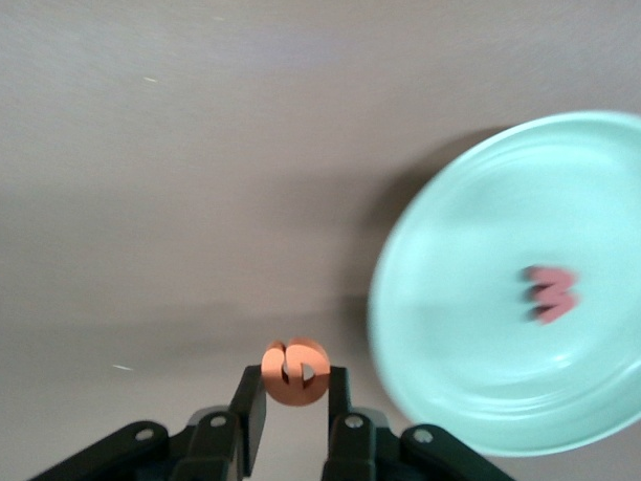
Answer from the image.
Q: Tell me if the point at [72, 285] is nearer to the camera than 0.51m. (yes/no)
A: yes
Q: Relative to the camera, is the point at [617, 66] farther off than the point at [470, 407]? (yes/no)
A: no
Q: Estimate the distance from the camera to the green plate @ [449, 306]. I need it in m.
A: around 0.234m
Q: how far between the point at [84, 187] and the green plate @ [449, 306]
I need it in m.
A: around 0.210m
